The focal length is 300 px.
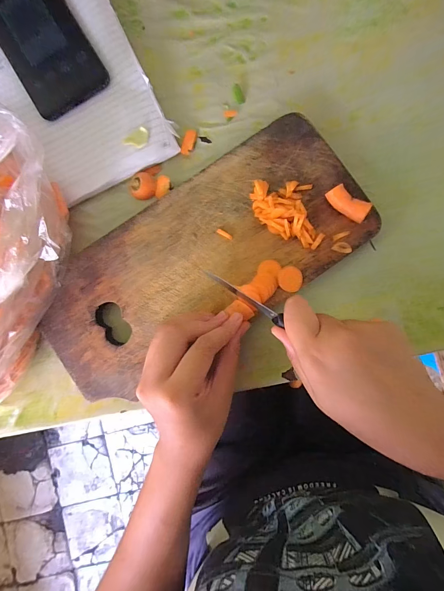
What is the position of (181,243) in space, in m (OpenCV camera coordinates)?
(-0.036, -0.046, 0.265)

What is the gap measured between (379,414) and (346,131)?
0.804 feet

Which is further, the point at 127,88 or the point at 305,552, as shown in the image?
the point at 127,88

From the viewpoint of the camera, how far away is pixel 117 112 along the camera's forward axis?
278mm

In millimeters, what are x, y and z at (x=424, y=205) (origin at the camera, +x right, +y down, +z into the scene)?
(183, -82, 270)

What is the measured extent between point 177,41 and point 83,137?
129 millimetres

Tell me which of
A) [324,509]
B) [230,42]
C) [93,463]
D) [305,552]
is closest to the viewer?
[305,552]

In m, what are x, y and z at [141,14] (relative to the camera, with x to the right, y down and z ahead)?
(-0.078, -0.275, 0.291)

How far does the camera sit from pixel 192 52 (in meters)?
0.284

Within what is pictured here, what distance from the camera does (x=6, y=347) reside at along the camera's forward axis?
234 mm

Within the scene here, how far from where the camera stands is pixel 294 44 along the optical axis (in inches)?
11.16

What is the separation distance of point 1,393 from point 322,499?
11.96 inches

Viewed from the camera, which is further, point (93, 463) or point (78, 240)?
point (93, 463)

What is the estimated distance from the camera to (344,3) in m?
0.283

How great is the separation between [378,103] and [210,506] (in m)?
0.493

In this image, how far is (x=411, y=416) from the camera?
179 mm

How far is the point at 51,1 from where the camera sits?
283 mm

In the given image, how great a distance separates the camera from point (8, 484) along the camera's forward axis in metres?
1.038

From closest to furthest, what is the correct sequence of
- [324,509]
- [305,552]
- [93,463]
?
[305,552], [324,509], [93,463]

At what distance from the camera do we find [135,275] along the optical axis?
10.39 inches

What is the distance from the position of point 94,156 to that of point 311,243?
211mm

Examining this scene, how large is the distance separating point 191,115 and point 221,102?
3.1 centimetres

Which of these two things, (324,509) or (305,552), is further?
(324,509)
